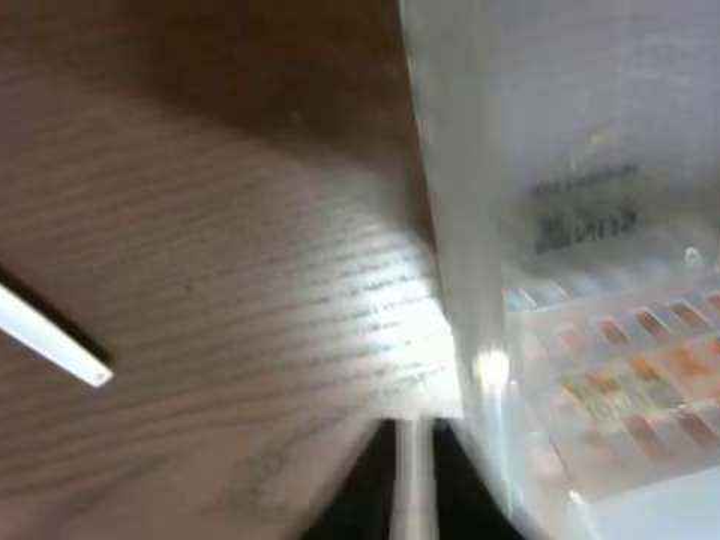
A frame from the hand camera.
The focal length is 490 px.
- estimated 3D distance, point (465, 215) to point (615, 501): 89 mm
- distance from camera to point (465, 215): 153 mm
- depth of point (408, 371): 177 mm
